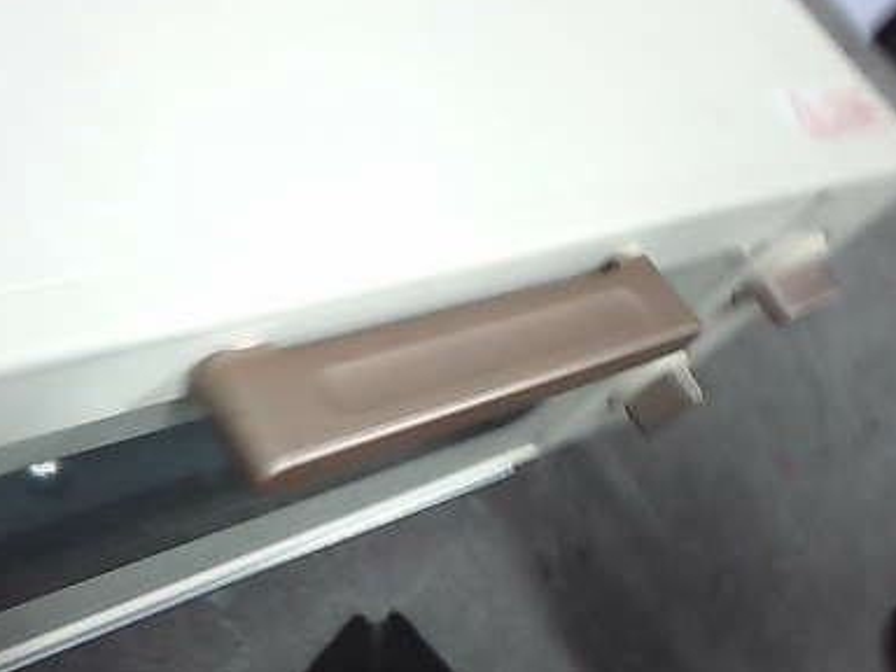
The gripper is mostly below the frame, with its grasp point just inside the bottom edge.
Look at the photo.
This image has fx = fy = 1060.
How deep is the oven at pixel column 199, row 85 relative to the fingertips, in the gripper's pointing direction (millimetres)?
124 mm.
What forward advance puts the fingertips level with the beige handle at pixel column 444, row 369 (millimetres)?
107 mm.
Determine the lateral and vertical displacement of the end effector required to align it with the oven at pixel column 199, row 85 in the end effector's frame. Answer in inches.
1.5 in to the left / 2.1 in up.
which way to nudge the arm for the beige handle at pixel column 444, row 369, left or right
Right.
